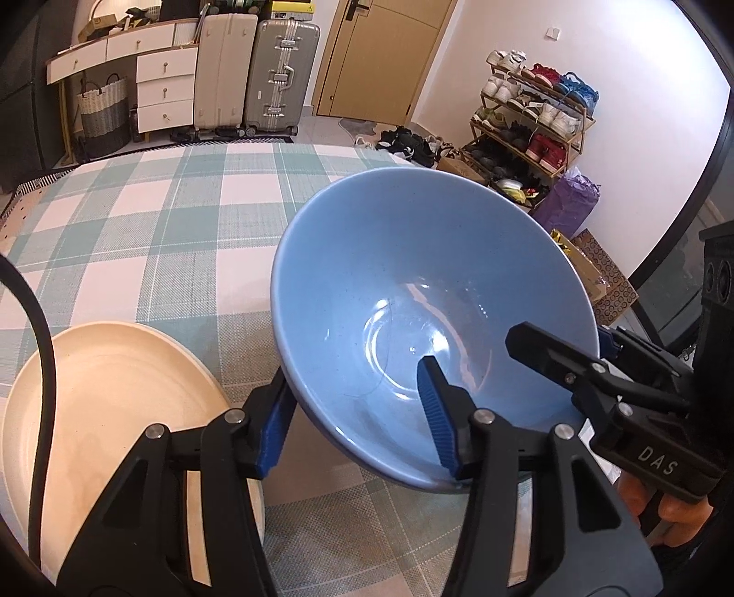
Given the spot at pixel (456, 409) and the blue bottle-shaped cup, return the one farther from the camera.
I don't see any blue bottle-shaped cup in this image.
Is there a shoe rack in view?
yep
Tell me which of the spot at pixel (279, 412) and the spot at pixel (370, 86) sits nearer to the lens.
the spot at pixel (279, 412)
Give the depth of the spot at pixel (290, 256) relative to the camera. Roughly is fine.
114 millimeters
